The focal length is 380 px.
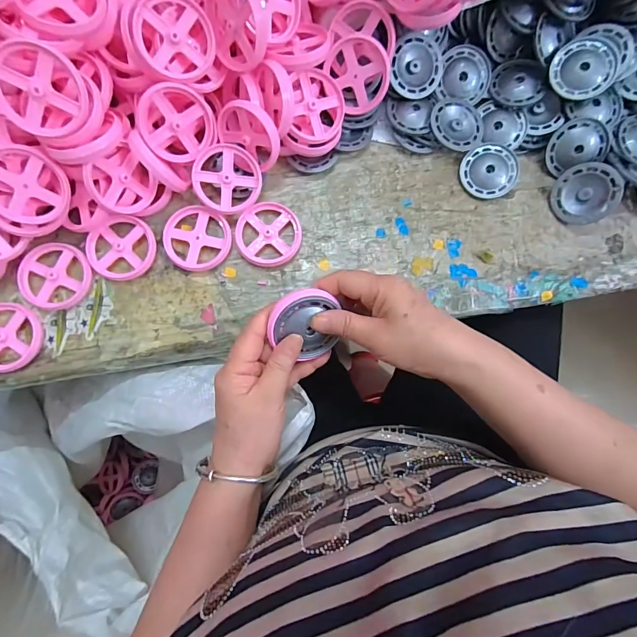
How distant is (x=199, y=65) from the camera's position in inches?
13.26

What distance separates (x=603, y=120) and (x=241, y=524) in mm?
508

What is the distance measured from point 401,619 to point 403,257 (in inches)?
11.57

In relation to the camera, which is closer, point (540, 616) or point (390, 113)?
point (540, 616)

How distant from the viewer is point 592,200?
1.240 ft

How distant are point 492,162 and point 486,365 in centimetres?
24.4

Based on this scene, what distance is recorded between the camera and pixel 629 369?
1114 millimetres

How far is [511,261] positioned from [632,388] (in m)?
1.069

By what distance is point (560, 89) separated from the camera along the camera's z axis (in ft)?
1.238

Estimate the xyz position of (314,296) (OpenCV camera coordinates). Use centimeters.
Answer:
(-0.3, -1.8, 30.5)

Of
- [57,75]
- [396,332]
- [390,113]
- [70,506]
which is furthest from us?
[70,506]

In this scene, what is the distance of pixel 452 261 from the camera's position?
1.268 feet

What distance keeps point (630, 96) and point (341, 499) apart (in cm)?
47.7

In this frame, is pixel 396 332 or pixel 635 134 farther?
pixel 635 134

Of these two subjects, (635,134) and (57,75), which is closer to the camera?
(57,75)

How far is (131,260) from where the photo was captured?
0.374 metres

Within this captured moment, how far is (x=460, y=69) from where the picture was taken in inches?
15.53

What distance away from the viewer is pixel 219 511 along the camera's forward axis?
282 millimetres

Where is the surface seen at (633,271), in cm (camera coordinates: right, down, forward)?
(32.5, -4.8, 38.9)

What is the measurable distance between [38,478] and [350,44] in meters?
0.604

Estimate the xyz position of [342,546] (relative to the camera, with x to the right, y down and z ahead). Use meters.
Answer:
(0.014, 0.133, 0.220)

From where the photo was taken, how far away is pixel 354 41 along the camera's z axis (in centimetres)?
35.5

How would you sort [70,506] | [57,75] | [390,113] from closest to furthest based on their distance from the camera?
[57,75] → [390,113] → [70,506]
